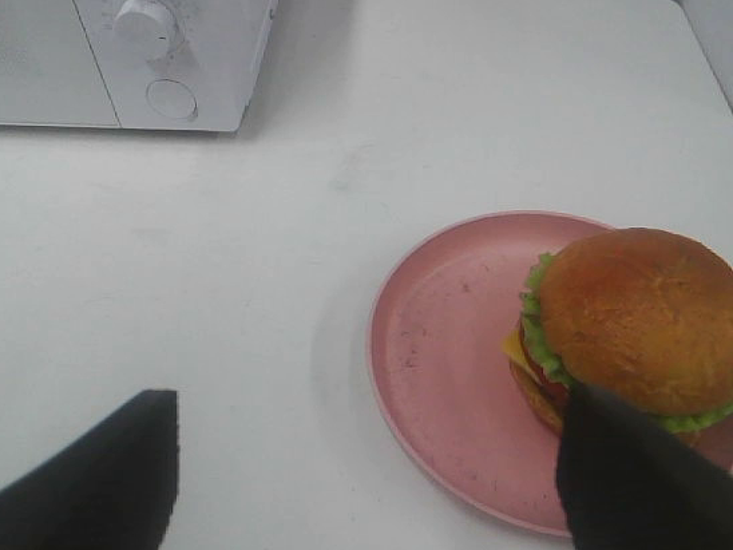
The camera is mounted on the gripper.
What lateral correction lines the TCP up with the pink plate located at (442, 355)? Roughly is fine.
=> Just about 50 millimeters right.
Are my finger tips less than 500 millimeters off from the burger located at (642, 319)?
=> yes
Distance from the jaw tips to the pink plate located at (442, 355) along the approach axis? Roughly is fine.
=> Estimated 256 millimeters.
